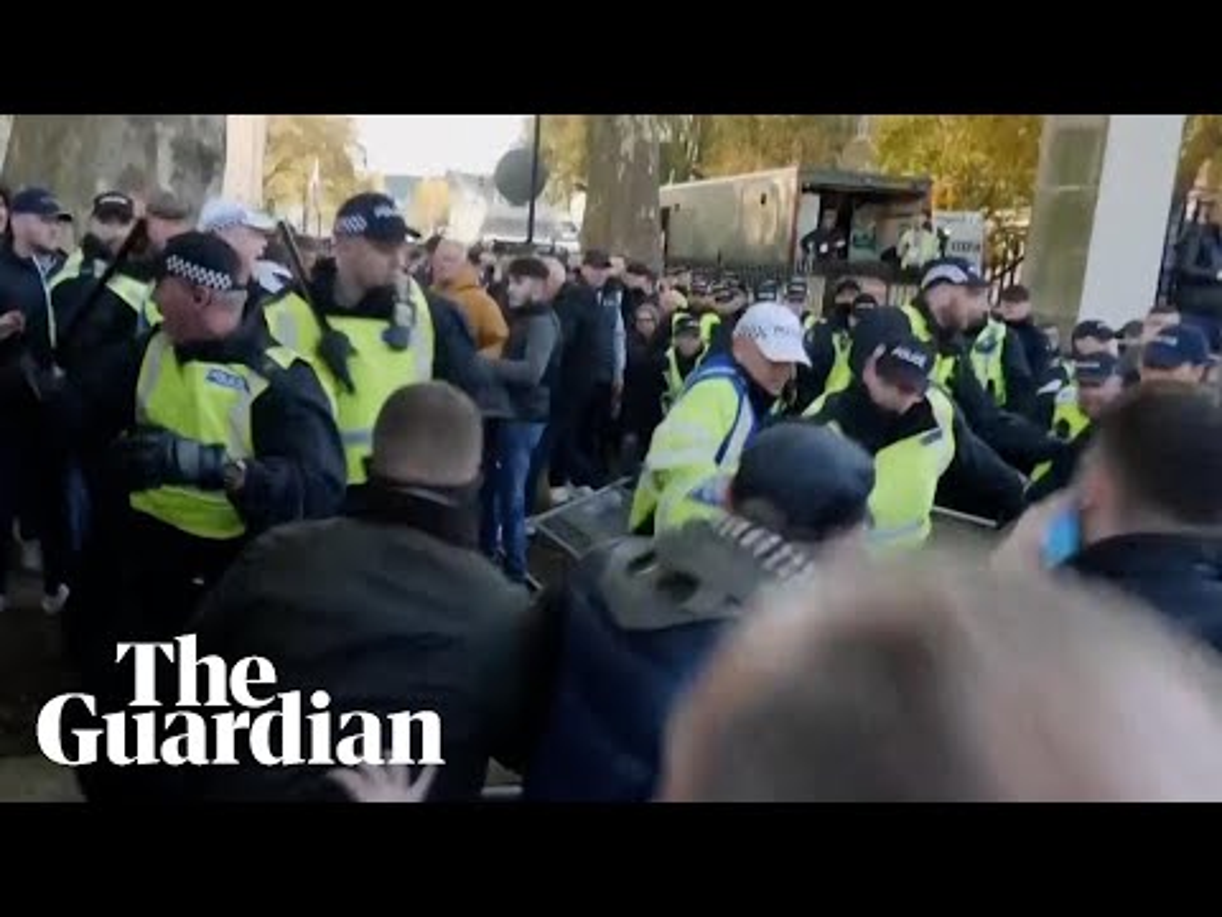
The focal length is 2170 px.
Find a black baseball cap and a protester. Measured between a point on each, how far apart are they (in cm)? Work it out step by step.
Black baseball cap: at (805, 477), depth ≈ 401.2 cm
Protester: at (383, 607), depth ≈ 407.3 cm
Difference across the image ≈ 82.7 cm
Depth difference = 407.3 − 401.2 = 6.1 cm
Straight-line distance = √(difference across the image² + depth difference²) = √(82.7² + 6.1²) = 82.9 cm
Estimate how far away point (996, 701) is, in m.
2.623
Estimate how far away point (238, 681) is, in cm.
422.8
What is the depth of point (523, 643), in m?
4.028
